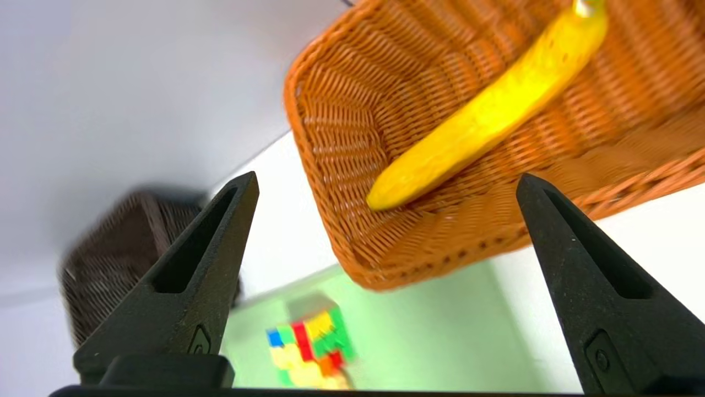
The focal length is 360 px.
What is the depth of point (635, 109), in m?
0.239
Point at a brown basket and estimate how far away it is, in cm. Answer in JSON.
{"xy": [407, 57], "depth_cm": 30.6}
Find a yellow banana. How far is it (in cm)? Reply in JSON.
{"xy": [537, 78], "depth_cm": 23.5}
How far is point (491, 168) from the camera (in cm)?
28.8
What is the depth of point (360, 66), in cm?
30.6
